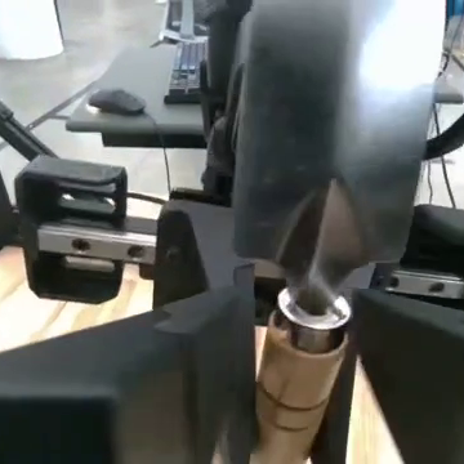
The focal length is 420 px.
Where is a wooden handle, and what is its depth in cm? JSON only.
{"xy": [298, 373], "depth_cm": 9.5}
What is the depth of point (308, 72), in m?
0.081
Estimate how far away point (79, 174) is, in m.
0.141
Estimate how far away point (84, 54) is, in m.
3.927
